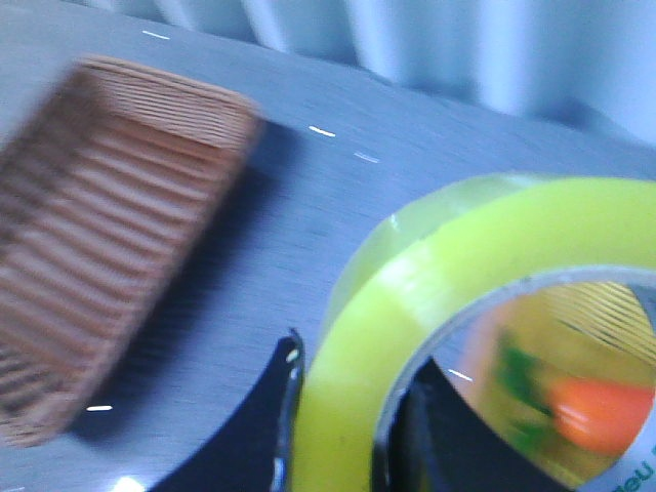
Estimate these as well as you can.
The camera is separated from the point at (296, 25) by 57.5 centimetres.
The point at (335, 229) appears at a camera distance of 46.8 centimetres.
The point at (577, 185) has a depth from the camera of 6.9 centimetres.
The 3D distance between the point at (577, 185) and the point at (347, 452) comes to 4.9 centimetres.
